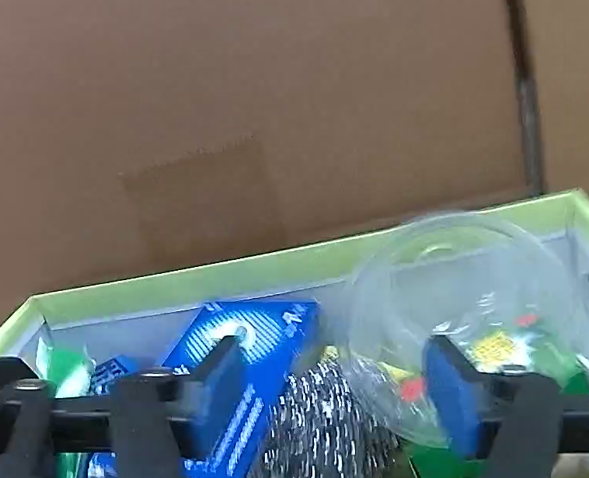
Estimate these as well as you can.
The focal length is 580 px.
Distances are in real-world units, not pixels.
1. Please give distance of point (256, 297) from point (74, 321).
8.9 cm
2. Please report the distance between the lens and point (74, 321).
26.1 cm
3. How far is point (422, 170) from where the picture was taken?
27.8 cm
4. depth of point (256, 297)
25.7 cm
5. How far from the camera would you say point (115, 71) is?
26.1 cm
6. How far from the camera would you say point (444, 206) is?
28.5 cm
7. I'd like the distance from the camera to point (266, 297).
25.7 cm
